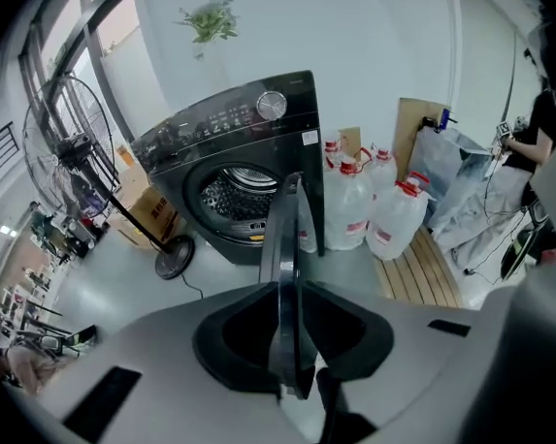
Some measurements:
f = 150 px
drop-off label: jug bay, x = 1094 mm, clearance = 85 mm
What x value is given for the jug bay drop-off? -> The jug bay drop-off has x = 1094 mm.
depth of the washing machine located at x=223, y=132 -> 310 mm
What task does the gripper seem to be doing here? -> It seems to be opening or closing the washing machine's door.
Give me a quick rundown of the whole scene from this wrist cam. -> A dark front-loading washing machine stands against a pale wall, with a black pedestal fan and cardboard boxes to its left and big clear plastic jugs with red caps to its right. The gripper fills the foreground, and a person is partly visible at the right edge. Large windows are at the upper left, and more people and equipment are in the background at the lower left.
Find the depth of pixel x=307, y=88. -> 239 mm
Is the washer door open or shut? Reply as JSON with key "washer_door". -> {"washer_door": "open"}
